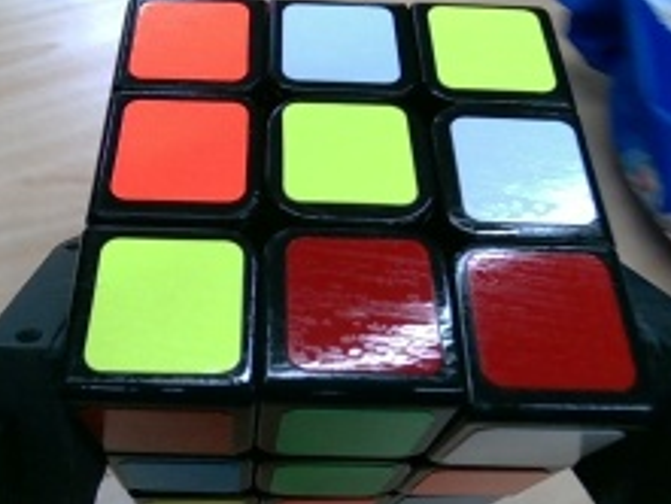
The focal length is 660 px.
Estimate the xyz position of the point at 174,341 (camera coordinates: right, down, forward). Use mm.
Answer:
(-17, 9, 66)

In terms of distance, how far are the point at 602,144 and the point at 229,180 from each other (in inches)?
7.22

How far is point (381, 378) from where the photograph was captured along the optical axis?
0.221 ft

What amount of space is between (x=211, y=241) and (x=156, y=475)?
34mm

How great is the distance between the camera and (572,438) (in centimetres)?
7.4

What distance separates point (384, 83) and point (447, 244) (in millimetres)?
23

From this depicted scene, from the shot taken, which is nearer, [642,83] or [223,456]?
[223,456]

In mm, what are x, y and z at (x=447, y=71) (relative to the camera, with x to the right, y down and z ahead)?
(14, -23, 88)

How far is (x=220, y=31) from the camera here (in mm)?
87

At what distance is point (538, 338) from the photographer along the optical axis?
72mm

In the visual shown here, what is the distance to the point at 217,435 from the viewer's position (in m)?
0.072

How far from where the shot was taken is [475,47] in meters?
0.091

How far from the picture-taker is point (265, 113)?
0.271ft

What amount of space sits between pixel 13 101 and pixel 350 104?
0.535 ft

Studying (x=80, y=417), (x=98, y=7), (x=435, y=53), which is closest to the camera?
(x=80, y=417)

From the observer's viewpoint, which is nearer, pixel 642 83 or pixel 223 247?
pixel 223 247

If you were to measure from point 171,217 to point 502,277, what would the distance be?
37mm

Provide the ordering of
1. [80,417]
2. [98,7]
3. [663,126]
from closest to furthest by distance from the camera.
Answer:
[80,417] → [663,126] → [98,7]

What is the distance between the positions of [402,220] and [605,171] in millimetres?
165

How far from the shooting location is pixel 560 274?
7.6cm

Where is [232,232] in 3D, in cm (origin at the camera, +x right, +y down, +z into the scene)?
(-1.2, -0.2, 7.3)

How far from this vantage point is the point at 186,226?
0.074 meters

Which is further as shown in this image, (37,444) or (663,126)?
(663,126)
